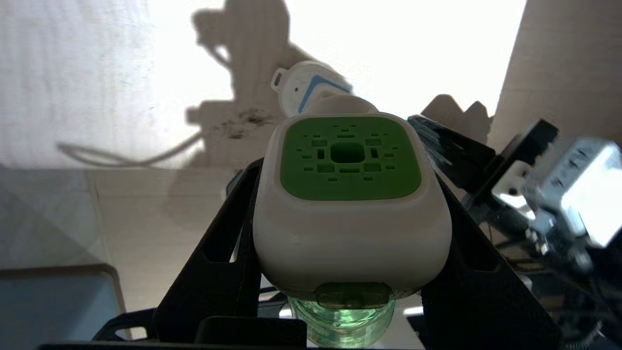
(1) How far does the surface at column 379, row 96 lie from the point of view of this shot in cm?
Solution: 29.8
(2) Compute the norm of the vector from the surface at column 211, row 175 to the surface at column 379, row 96. Report lengths in cm.
Solution: 17.6
(3) The surface at column 411, row 34 is how far from the camera in cm?
Solution: 28.3
(4) depth from camera for the surface at column 53, row 93
Report lengths in cm.
Solution: 25.4
(5) How far is the surface at column 211, row 175 from where the picture was taken in cm?
Solution: 30.6
(6) How far is the surface at column 20, row 55 from me, looking through this camera in cm?
Solution: 24.1
